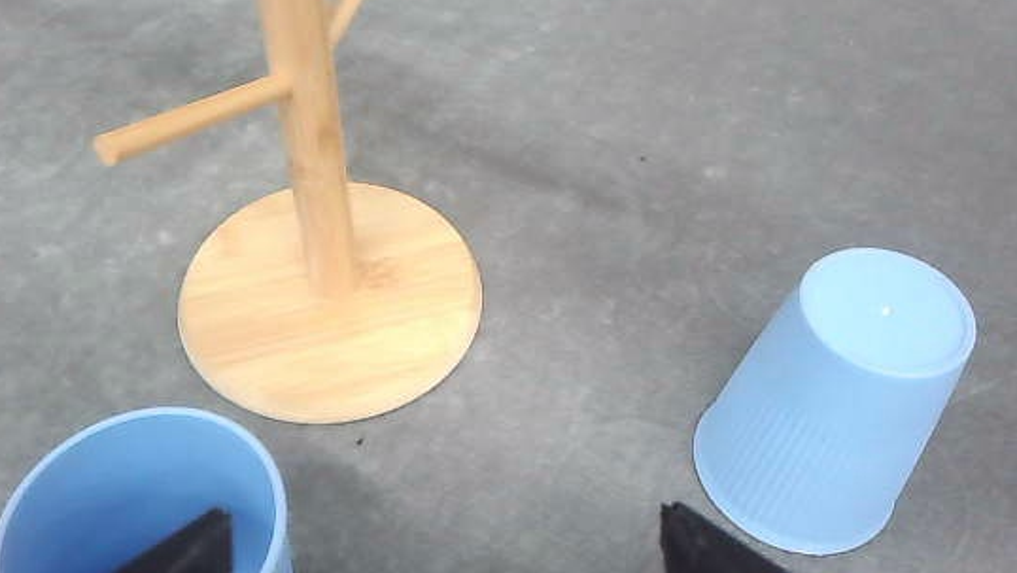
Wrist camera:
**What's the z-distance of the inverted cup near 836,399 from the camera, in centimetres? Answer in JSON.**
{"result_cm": 29.3}

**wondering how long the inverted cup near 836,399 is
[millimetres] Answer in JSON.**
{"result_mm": 128}

